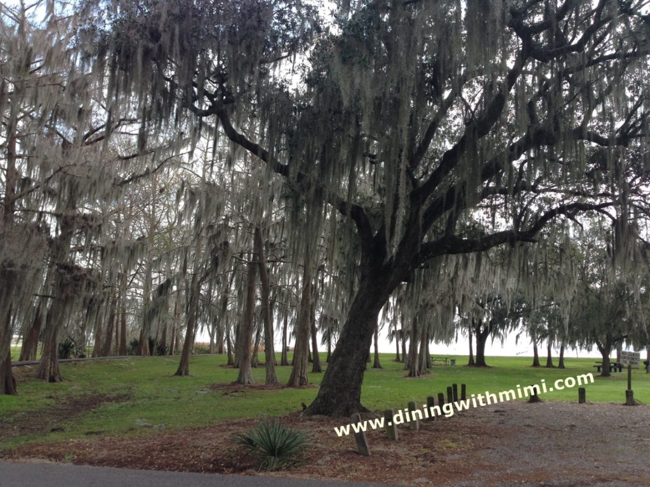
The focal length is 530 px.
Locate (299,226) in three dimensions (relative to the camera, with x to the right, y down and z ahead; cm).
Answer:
(-48, -33, 995)

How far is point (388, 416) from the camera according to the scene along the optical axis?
7.62 metres

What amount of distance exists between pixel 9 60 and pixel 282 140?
7.06 meters

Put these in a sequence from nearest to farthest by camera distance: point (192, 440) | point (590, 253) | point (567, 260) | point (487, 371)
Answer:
1. point (192, 440)
2. point (567, 260)
3. point (590, 253)
4. point (487, 371)

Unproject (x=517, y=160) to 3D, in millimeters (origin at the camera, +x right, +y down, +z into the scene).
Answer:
(3473, -1498, 9641)

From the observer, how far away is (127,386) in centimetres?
1692

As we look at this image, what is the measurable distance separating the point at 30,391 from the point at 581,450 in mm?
13577

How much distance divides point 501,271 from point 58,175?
11.7m

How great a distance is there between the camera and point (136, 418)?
10.6 metres

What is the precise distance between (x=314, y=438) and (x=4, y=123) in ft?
34.3

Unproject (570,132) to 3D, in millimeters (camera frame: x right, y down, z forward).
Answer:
(3913, -1777, 8500)

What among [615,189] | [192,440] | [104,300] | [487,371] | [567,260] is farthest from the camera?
[487,371]

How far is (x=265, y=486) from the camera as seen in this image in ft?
17.8

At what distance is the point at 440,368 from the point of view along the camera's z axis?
30.7 meters

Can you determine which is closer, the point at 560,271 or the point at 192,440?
the point at 192,440

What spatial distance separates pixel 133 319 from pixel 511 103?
3148 centimetres

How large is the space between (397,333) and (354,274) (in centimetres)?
2274

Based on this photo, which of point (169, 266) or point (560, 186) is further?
point (169, 266)

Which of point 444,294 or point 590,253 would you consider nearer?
point 590,253

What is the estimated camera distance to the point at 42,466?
6344mm

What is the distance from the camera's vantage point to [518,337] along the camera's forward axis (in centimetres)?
3469

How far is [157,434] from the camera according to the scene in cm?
847

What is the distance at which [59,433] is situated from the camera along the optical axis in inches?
349
